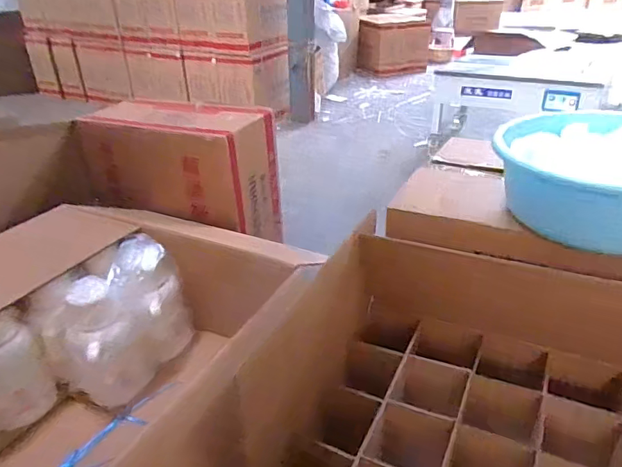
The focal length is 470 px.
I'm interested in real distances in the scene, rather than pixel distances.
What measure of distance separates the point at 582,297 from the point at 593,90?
1753 millimetres

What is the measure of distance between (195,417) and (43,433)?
1.532ft

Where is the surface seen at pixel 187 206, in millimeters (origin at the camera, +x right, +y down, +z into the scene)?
(-340, -73, 1284)

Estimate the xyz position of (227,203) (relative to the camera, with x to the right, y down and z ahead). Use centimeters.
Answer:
(-22.5, -8.2, 125.5)

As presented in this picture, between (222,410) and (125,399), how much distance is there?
1.454ft

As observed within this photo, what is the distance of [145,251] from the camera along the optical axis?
0.918m

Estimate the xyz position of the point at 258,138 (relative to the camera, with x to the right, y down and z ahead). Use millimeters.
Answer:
(-145, -259, 1278)

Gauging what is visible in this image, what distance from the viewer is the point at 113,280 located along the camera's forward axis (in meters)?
0.861

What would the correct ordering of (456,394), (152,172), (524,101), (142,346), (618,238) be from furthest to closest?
(524,101) > (152,172) > (142,346) > (456,394) > (618,238)

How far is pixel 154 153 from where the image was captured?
126.3cm

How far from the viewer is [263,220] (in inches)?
54.75

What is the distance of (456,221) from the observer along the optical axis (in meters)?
0.903

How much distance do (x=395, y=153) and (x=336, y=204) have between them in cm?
42.8

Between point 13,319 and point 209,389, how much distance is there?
17.60 inches

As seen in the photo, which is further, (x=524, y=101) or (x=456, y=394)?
(x=524, y=101)

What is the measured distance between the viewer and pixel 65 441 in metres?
0.883

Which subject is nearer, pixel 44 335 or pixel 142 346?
pixel 44 335

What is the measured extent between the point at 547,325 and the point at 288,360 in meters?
0.501

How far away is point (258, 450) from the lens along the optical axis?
2.164ft

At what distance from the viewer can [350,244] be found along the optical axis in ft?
2.487

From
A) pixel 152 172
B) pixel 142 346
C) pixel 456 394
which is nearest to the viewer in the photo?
pixel 456 394

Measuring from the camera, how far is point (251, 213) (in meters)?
1.321

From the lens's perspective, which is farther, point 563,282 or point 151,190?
point 151,190
